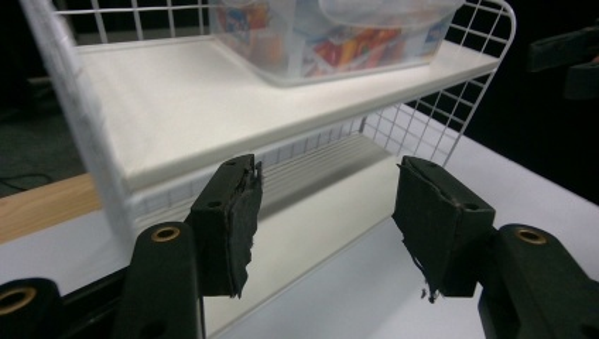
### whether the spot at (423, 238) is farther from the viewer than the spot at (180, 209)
No.

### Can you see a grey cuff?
No.

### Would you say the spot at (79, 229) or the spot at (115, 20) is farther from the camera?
Of the pair the spot at (79, 229) and the spot at (115, 20), the one farther out is the spot at (115, 20).

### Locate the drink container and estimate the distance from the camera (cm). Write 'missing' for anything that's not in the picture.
missing

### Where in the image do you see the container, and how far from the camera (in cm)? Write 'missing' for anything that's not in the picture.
(332, 36), 19.8 cm

